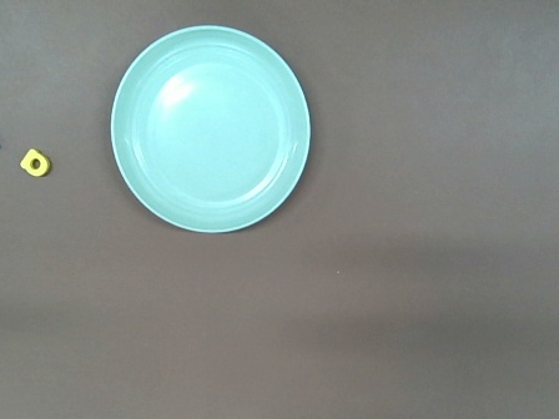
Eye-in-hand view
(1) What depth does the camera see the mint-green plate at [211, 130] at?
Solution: 19.7 in
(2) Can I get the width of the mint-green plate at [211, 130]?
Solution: 7.9 in
